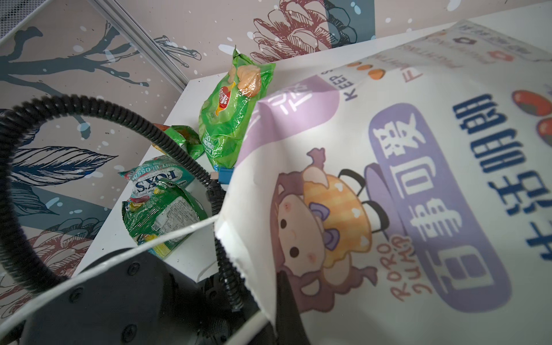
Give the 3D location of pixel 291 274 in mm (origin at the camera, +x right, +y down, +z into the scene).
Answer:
(8, 50, 97)

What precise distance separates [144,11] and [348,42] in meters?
0.547

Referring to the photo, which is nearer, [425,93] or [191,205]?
[425,93]

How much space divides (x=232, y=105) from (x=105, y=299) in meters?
0.297

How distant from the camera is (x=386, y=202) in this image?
10.5 centimetres

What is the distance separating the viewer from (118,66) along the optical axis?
0.571 m

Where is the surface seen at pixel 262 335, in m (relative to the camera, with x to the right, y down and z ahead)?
(-0.004, 0.048, 0.060)

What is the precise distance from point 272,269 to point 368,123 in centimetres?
8.9

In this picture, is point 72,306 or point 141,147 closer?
point 72,306

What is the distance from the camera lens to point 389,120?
0.107 metres

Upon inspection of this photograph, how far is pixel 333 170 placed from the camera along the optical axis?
0.377 ft

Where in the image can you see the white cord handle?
(117, 259)

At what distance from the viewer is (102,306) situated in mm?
96

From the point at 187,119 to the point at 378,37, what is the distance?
20.02 inches

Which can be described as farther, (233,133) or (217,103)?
(217,103)

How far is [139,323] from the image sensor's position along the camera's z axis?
91mm

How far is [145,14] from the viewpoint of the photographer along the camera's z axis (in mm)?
535

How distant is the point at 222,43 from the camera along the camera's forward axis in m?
0.529
